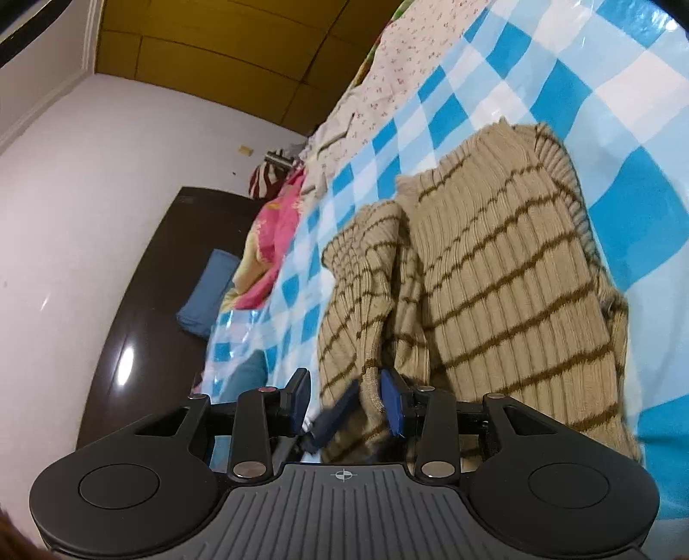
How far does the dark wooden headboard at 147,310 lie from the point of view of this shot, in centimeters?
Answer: 115.2 centimeters
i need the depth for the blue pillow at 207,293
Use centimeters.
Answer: 117.9 centimeters
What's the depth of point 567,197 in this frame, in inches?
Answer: 5.5 inches
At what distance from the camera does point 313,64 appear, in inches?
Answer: 70.3 inches
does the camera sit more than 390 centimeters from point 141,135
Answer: no
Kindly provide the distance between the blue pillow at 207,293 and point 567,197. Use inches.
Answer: 48.6 inches
